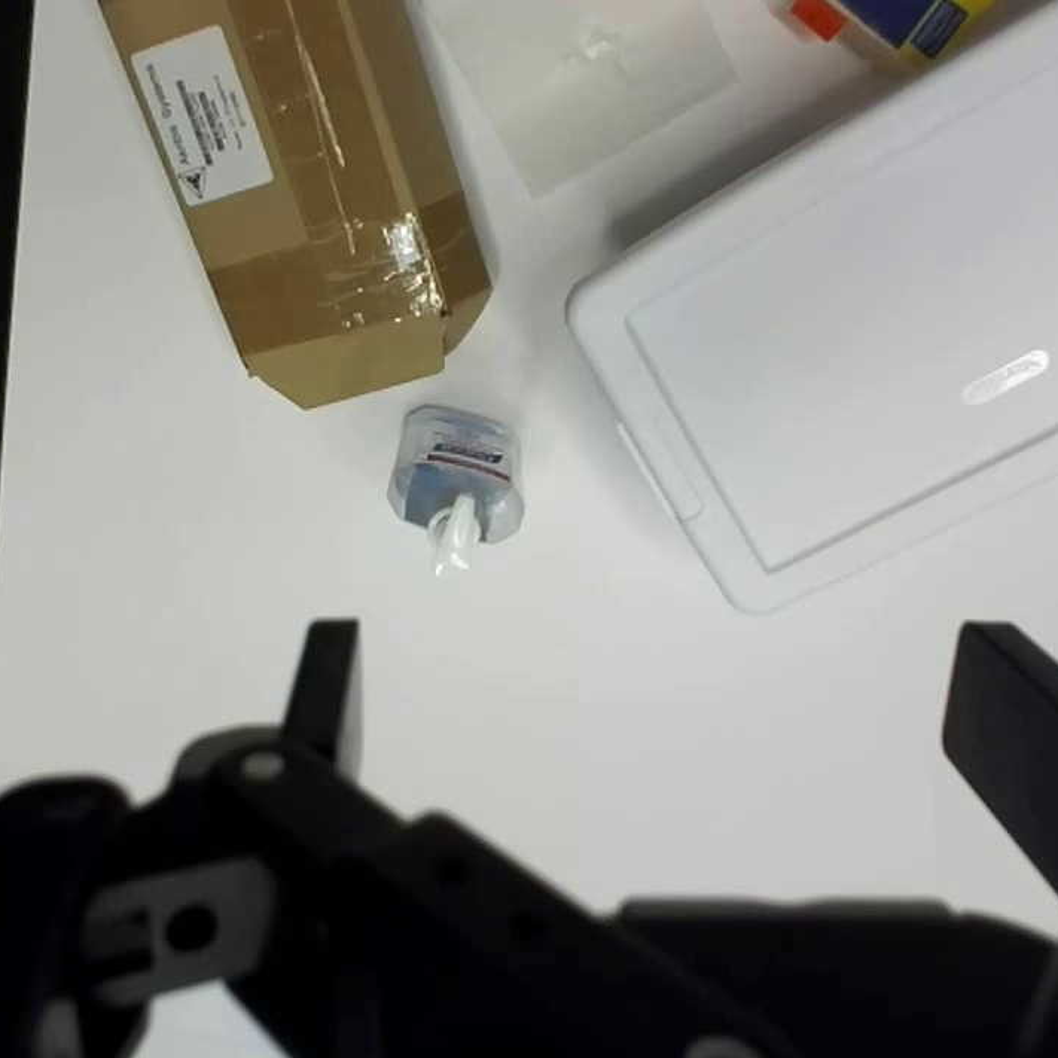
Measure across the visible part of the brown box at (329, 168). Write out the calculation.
True span ≈ 14.4 cm
Edges: (182, 214), (446, 132)
Span in the image = √((446 − 182)² + (214 − 132)²) = 276 px
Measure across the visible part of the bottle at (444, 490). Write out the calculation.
True span ≈ 7.2 cm
Edges: (392, 478), (522, 509)
Span in the image = √((522 − 392)² + (509 − 478)²) = 134 px
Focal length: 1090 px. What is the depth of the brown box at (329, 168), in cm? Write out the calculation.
Depth = focal length × true span ÷ span in the image = 1090 × 14.4 ÷ 276 = 56.9 cm
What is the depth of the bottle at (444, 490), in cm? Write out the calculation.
Depth = focal length × true span ÷ span in the image = 1090 × 7.2 ÷ 134 = 58.6 cm
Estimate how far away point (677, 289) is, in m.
0.512
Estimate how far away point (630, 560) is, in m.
0.702
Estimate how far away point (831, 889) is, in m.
0.803
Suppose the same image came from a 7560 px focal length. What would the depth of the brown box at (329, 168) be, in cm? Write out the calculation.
Depth = focal length × true span ÷ span in the image = 7560 × 14.4 ÷ 276 = 394.4 cm
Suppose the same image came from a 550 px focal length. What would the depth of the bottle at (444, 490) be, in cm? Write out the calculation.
Depth = focal length × true span ÷ span in the image = 550 × 7.2 ÷ 134 = 29.6 cm
